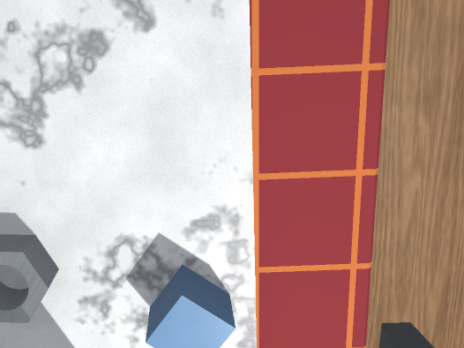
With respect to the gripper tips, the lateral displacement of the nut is 94 mm left.
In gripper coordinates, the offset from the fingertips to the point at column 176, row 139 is 3 mm left, 15 mm up and 141 mm forward.
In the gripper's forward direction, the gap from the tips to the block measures 112 mm.
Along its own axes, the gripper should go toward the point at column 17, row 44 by 77 mm left and 60 mm up.
